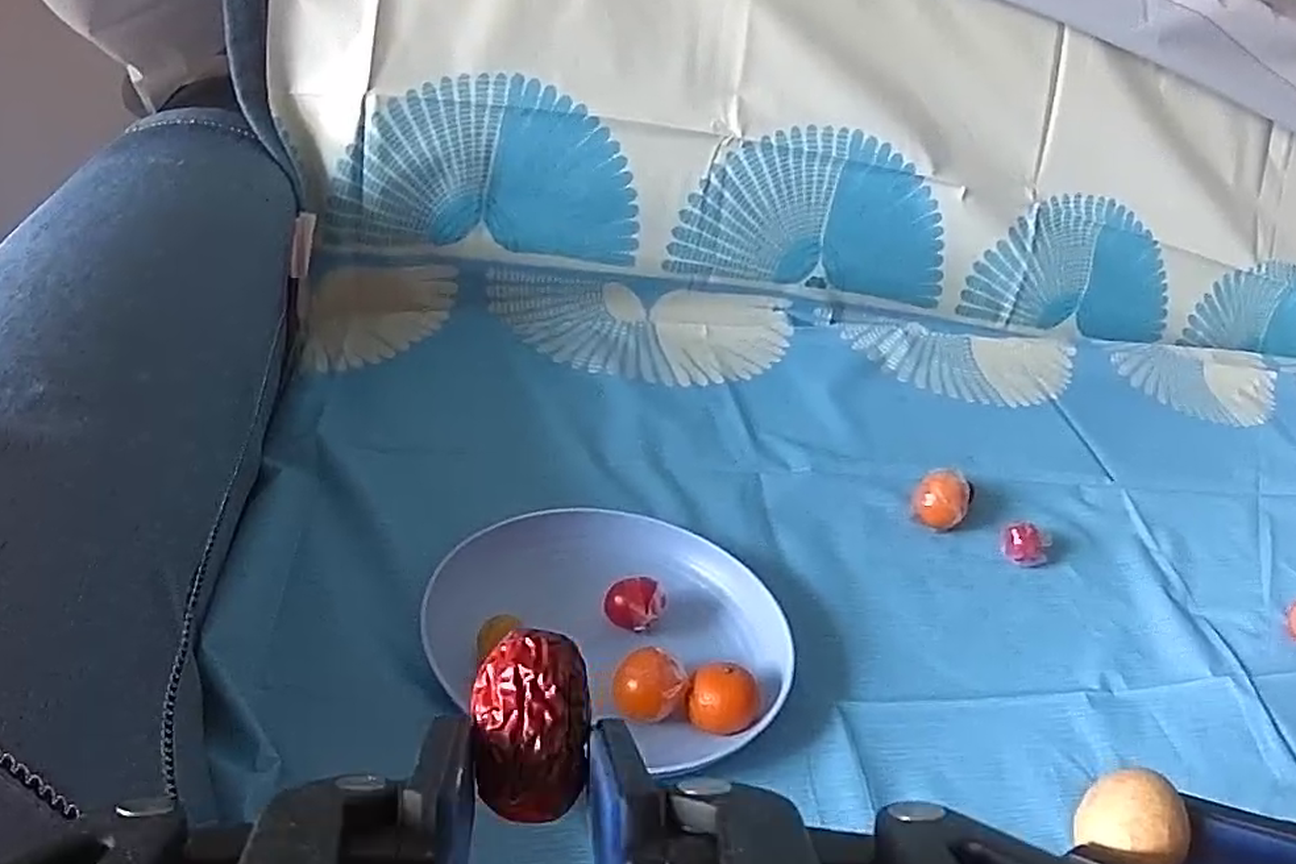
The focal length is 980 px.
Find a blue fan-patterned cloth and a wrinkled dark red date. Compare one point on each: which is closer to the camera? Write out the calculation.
Blue fan-patterned cloth: pixel (1201, 489), depth ≈ 70.7 cm
Wrinkled dark red date: pixel (528, 703), depth ≈ 14.5 cm
Comparison: 14.5 < 70.7
Answer: wrinkled dark red date
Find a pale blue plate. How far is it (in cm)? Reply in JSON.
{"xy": [543, 567], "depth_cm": 56.4}
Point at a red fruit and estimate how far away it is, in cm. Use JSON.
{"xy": [630, 602], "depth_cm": 52.9}
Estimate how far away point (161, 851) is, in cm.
8.7
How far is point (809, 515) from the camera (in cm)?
64.5
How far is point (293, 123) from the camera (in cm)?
75.9
